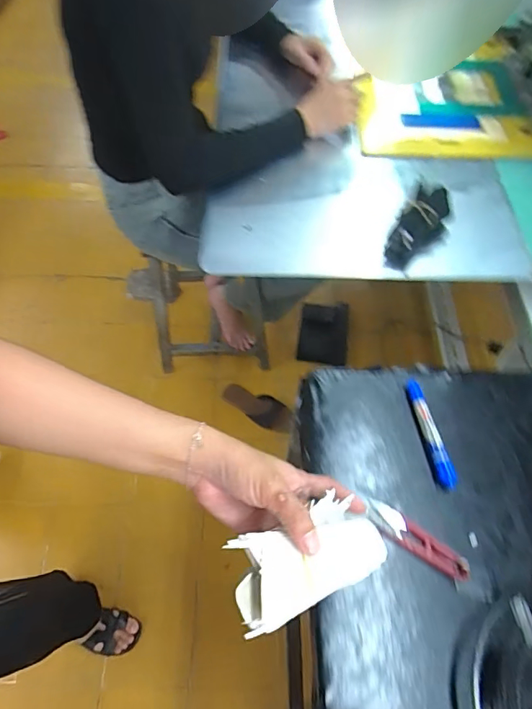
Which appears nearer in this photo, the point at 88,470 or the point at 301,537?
the point at 301,537

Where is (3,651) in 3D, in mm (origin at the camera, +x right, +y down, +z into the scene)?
(-406, 459, 706)

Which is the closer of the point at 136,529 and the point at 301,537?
the point at 301,537

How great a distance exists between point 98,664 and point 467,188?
1.263 meters

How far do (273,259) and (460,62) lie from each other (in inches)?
21.35

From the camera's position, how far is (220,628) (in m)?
1.117

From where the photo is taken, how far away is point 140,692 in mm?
1035

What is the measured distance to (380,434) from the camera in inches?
22.66

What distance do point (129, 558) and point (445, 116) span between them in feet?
4.024

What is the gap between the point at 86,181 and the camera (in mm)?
1849

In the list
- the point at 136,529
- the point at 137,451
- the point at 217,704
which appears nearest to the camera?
the point at 137,451

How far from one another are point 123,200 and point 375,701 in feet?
2.873

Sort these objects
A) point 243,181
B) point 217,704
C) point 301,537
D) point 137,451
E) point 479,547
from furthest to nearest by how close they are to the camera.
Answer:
point 217,704 > point 243,181 > point 479,547 > point 137,451 > point 301,537

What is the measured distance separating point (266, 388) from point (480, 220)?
847 millimetres

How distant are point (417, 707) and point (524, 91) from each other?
37.51 inches

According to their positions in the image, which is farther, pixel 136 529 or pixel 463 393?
pixel 136 529

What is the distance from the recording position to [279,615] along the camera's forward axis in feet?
1.018

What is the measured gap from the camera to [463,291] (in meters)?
1.395

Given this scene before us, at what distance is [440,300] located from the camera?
1445 mm

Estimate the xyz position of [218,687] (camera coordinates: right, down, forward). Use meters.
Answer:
(-0.109, 0.757, 1.041)

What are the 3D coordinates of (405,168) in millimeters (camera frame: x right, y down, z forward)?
(228, -303, 747)

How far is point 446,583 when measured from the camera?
49.4cm

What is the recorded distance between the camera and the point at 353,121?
0.774 metres
